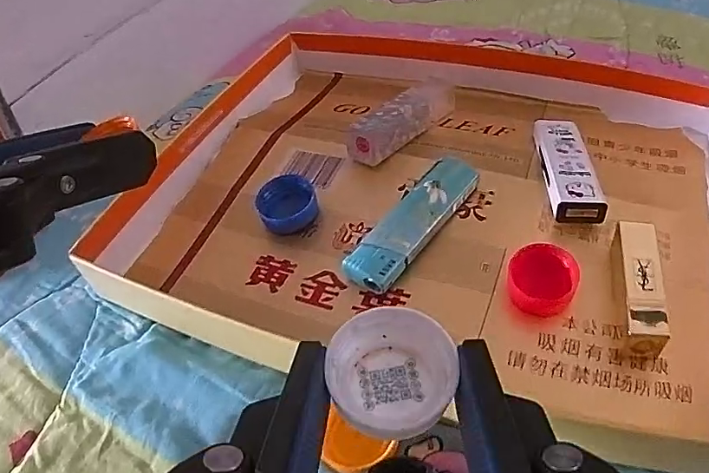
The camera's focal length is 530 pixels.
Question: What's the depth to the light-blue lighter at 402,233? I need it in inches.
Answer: ~9.4in

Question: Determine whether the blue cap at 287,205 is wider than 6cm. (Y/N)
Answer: N

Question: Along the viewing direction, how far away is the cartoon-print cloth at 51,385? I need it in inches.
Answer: ~8.1in

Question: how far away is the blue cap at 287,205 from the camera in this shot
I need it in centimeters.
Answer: ~26.4cm

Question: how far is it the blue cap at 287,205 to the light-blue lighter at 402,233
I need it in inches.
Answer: ~2.5in

